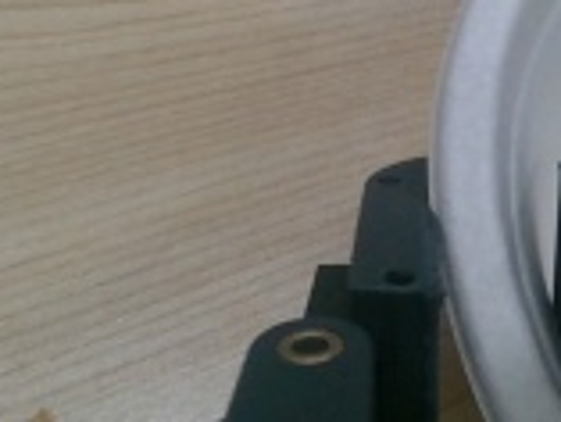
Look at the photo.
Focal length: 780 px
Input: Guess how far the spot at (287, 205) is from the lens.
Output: 13.5 cm from the camera.
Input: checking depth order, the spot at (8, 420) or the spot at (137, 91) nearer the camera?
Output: Going with the spot at (8, 420).
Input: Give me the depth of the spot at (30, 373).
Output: Depth: 12.1 cm.
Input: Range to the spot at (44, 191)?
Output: Roughly 13.5 cm.
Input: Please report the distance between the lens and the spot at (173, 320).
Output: 12.5 cm from the camera.
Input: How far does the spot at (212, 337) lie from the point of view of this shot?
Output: Roughly 12.4 cm.
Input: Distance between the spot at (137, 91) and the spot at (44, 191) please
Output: approx 2.4 cm
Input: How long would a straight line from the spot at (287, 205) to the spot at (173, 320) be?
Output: Estimated: 2.7 cm.
